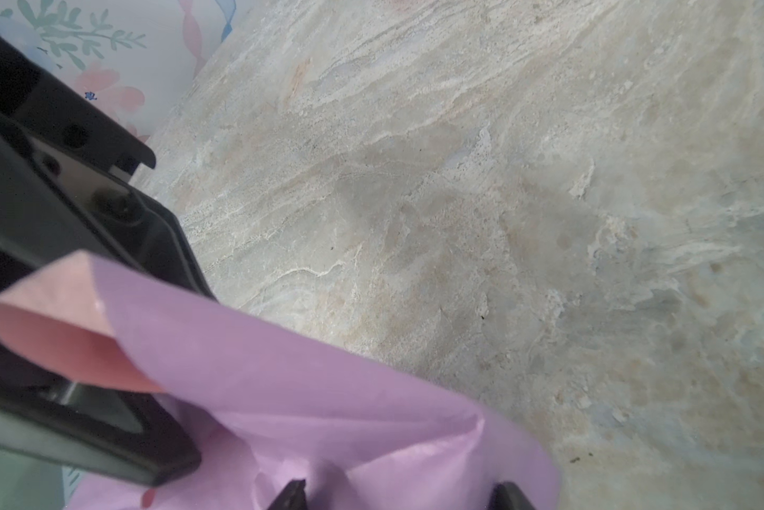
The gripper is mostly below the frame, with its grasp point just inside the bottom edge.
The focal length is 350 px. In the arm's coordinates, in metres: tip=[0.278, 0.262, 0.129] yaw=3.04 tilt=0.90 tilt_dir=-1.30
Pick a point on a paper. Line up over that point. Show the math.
Paper: at (402, 454)
Spot straight below the gripper: (398, 502)
Gap right in the picture ≈ 0.008 m
Gap up in the picture ≈ 0.011 m
Picture right, in the arm's axes = (cos(yaw), sin(yaw)) = (cos(3.04), sin(3.04)) = (-0.995, 0.101)
Picture up, in the arm's axes = (-sin(yaw), cos(yaw)) = (-0.101, -0.995)
Move = gap right · picture right + gap up · picture up = 0.008 · (-0.995, 0.101) + 0.011 · (-0.101, -0.995) = (-0.009, -0.010) m
New position = tip + move = (0.278, 0.262) + (-0.009, -0.010) = (0.269, 0.252) m
Length of the move = √((-0.009)² + (-0.010)²) = 0.013 m
Lined up already (within 0.02 m)? 0.013 < 0.02, so yes
